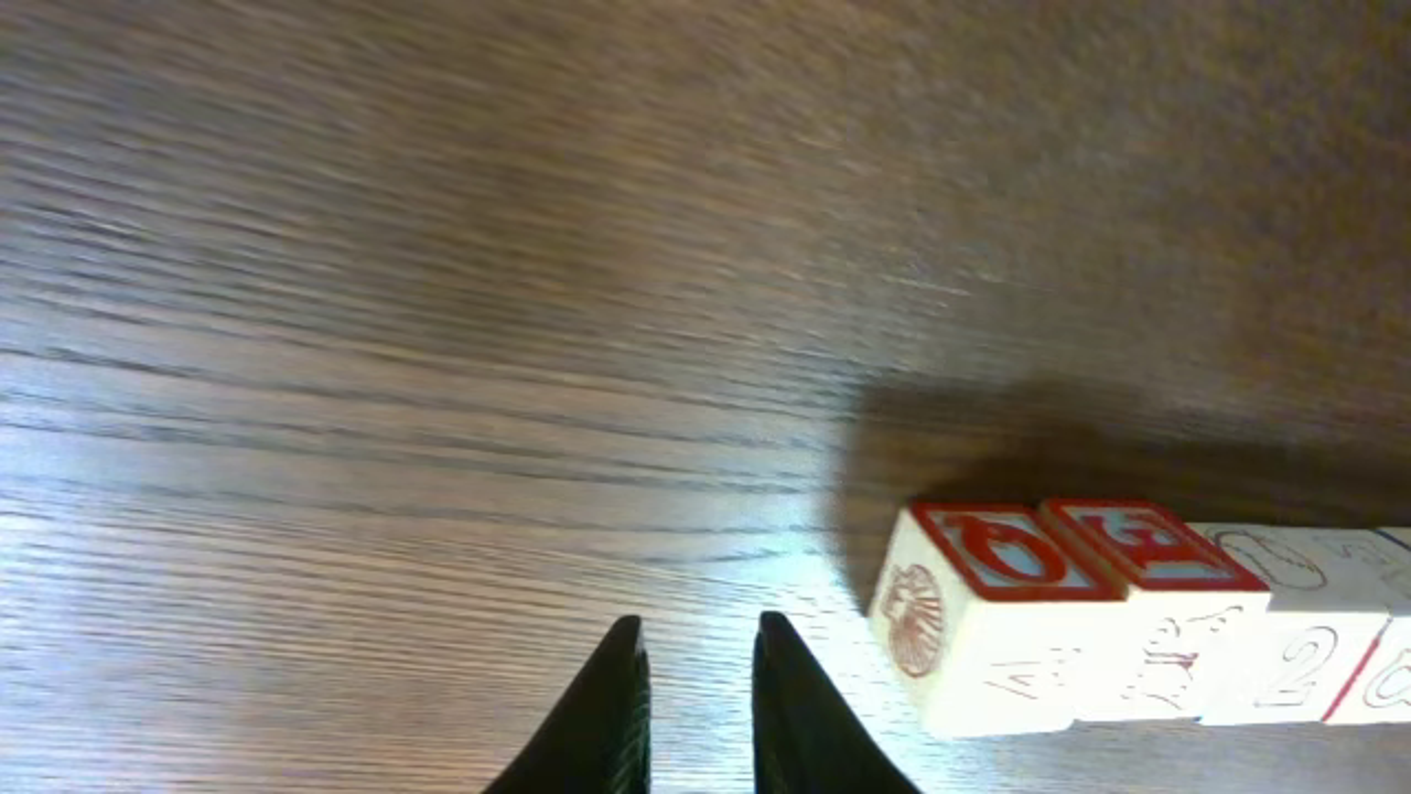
- Looking at this photo, what's the depth of the red-printed end block located at 1017,563?
- About 5.0 inches.
- Looking at this photo, what's the depth of the pale wooden block located at 997,614?
- About 4.6 inches.
- the pale wooden block located at 997,614, width
- About 1.8 inches.
- In three-dimensional space, how far apart are the pale wooden block located at 997,614 and the red-printed end block located at 1017,563?
- About 0.6 inches.
